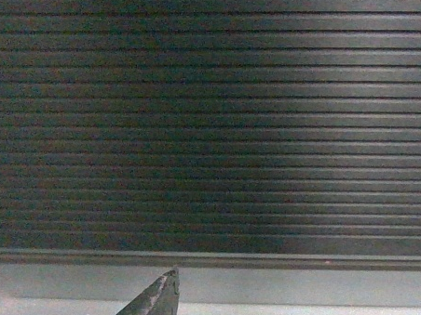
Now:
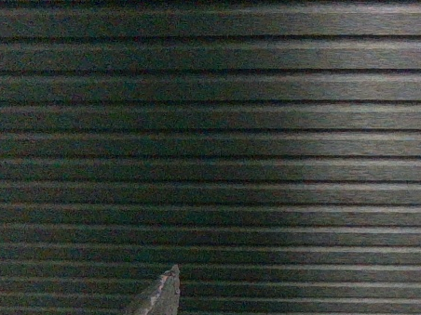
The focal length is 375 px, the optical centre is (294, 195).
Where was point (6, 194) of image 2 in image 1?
[118, 121]
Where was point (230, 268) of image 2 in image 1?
[253, 169]
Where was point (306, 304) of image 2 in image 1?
[301, 197]
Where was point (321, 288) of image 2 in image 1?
[310, 186]
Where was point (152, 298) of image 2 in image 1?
on the gripper
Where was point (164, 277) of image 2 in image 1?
on the gripper
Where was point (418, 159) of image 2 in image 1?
[365, 95]
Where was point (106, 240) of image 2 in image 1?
[177, 151]
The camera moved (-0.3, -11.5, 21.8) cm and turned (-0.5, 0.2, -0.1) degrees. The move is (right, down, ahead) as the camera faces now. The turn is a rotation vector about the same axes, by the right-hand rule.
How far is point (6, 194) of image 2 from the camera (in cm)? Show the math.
Match in image 1: (118, 121)
Lens distortion: small
Without the rotation = (118, 121) rotated by (0.5, -0.2, 0.1) degrees = (116, 117)
Disparity in x = 116 - 6 = 110 px
Pixels from centre = 116 - 294 = -178 px
Depth = (focal length * move right - pixels from centre * move ahead) / disparity = (375 * (-0.3) - (-178) * 21.8) / 110 = (-112.5 - (-3880.4)) / 110 = 3767.9 / 110 = 34.3 cm
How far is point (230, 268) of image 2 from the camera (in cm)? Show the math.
Match in image 1: (253, 169)
Lens distortion: small
Without the rotation = (253, 169) rotated by (0.5, -0.2, 0.1) degrees = (252, 166)
Disparity in y = 166 - 268 = -102 px
Pixels from centre = 166 - 195 = -29 px
Depth = (focal length * move down - pixels from centre * move ahead) / disparity = (375 * (-11.5) - (-29) * 21.8) / (-102) = (-4312.5 - (-632.2)) / (-102) = -3680.3 / (-102) = 36.1 cm
